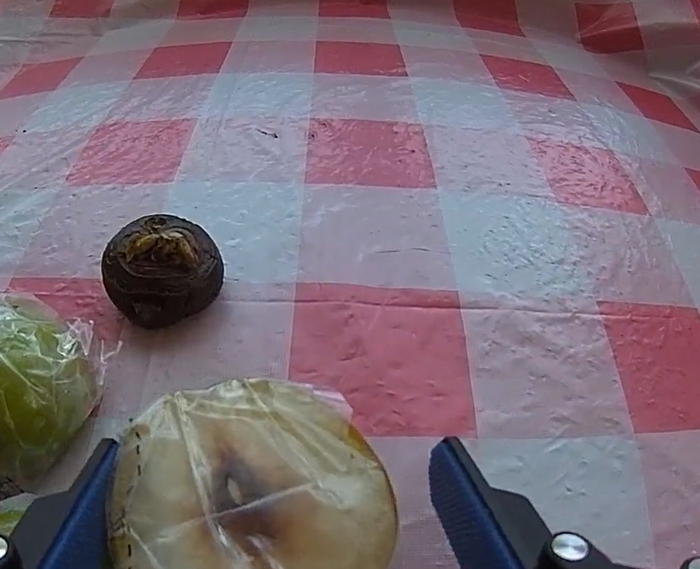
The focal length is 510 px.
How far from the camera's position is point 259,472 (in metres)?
0.102

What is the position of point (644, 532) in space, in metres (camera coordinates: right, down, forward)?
(0.094, 0.072, 0.123)

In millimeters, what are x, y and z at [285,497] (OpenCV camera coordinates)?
(-13, 45, 99)

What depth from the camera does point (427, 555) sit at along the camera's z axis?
0.389 ft

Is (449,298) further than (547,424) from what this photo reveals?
Yes

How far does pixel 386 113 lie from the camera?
0.843 ft

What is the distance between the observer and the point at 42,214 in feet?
0.640

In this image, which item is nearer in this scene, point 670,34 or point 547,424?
point 547,424

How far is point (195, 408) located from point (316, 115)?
0.185 metres

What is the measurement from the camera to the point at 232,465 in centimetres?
10.2

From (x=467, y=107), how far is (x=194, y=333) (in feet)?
0.656

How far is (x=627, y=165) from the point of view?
9.86 inches

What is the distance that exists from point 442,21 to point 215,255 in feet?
1.040

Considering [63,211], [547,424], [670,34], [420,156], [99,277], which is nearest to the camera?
[547,424]

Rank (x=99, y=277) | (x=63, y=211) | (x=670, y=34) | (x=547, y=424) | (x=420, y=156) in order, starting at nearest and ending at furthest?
(x=547, y=424)
(x=99, y=277)
(x=63, y=211)
(x=420, y=156)
(x=670, y=34)

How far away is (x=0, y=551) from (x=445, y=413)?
12.2 cm

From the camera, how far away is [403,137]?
243 millimetres

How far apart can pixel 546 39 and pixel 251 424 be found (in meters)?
0.408

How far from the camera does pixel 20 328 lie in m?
0.120

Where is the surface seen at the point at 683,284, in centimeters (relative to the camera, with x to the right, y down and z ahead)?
(15.2, -0.3, 19.3)

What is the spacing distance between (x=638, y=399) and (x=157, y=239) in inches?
6.74

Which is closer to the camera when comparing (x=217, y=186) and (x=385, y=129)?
(x=217, y=186)

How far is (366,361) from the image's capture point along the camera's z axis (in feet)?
0.515
